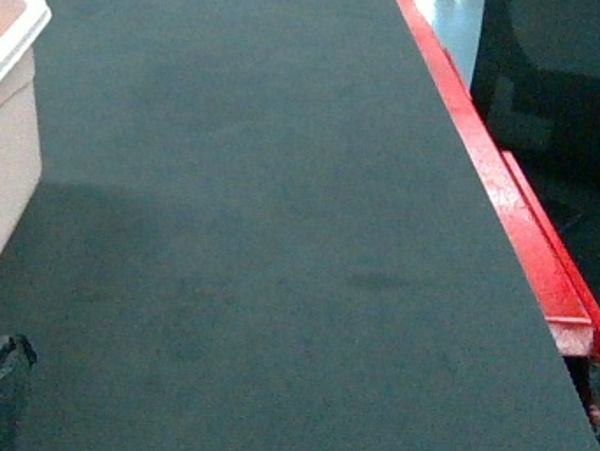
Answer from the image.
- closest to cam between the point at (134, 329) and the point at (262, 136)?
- the point at (134, 329)
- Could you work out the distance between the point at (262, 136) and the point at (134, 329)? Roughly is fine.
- approx. 28 cm
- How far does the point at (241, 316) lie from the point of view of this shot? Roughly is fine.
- approx. 43 cm
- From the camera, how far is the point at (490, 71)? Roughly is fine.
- approx. 139 cm
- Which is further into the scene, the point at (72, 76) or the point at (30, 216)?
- the point at (72, 76)
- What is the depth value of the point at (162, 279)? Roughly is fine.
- approx. 46 cm
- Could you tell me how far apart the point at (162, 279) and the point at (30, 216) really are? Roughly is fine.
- approx. 13 cm
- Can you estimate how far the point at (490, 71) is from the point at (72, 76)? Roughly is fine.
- approx. 90 cm
